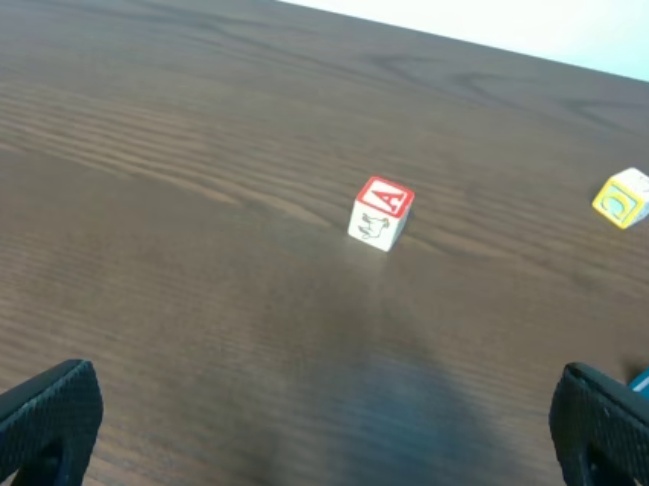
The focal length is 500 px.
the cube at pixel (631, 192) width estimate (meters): 0.04
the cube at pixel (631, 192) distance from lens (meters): 0.36
